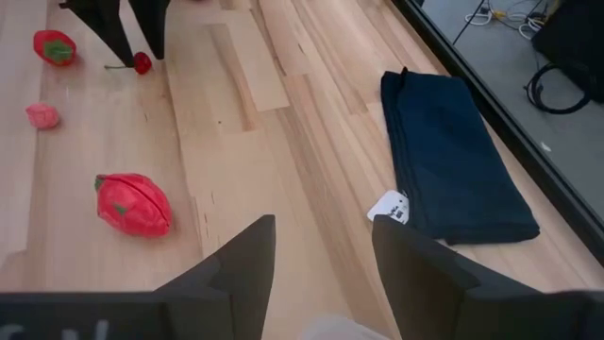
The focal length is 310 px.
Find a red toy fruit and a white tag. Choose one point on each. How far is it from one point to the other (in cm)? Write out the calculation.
Red toy fruit: at (133, 206), depth: about 24.7 cm
White tag: at (391, 206), depth: about 32.0 cm
Offset across the image: about 23.1 cm
Depth offset = 32.0 - 24.7 = 7.3 cm
Total distance = sqrt(offset across the image^2 + depth offset^2) = sqrt(23.1^2 + 7.3^2) = 24.2 cm
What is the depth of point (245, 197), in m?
0.31
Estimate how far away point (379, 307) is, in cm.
27.0
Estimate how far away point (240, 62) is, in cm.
40.7
